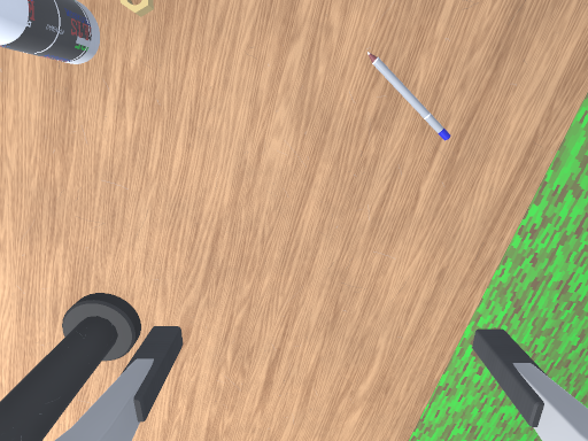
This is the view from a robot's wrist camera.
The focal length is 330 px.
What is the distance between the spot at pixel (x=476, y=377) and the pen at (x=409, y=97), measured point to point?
1.335 metres
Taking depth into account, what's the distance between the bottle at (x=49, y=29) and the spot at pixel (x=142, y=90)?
0.090 metres
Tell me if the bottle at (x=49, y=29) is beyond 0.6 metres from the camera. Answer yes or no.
no
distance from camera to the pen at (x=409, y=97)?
0.341 metres
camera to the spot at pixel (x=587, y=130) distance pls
1.002 metres
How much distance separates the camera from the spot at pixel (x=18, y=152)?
0.360 metres
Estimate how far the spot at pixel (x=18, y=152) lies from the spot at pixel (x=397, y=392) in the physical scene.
0.563 metres
